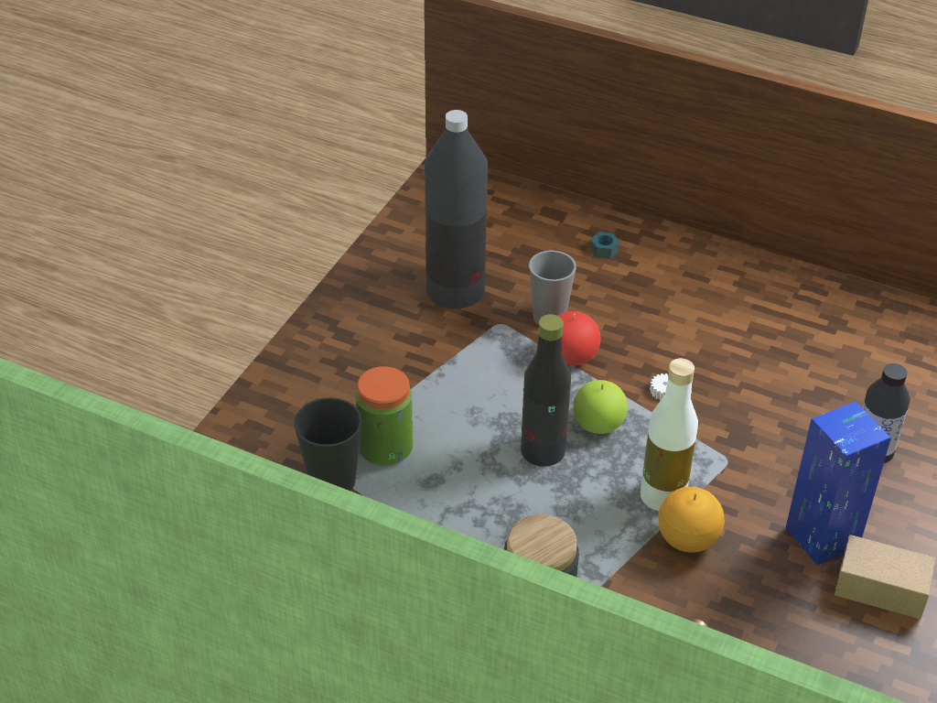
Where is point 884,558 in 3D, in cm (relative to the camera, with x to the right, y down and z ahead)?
(50.6, 25.2, 185.4)

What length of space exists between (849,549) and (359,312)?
2.594 ft

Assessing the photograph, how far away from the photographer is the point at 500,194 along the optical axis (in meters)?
2.450

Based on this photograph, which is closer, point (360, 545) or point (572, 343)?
point (360, 545)

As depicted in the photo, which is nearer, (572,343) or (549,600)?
(549,600)

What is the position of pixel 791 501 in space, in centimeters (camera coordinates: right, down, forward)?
(40.6, 18.8, 191.2)

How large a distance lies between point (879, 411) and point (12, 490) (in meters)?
1.092

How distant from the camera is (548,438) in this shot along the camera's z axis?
1.986 m

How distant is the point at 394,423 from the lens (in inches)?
77.29

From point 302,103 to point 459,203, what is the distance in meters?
2.271

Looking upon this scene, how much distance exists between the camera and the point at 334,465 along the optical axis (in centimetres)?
192.4

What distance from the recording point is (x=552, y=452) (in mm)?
2006

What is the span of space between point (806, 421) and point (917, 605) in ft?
1.112

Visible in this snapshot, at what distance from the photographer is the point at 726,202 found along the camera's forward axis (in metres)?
2.333

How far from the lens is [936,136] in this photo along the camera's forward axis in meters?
2.103

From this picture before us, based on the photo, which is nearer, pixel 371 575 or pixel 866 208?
pixel 371 575

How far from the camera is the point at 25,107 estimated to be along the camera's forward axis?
4.259 meters

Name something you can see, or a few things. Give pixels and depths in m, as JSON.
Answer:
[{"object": "cup", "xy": [328, 429], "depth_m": 1.981}]
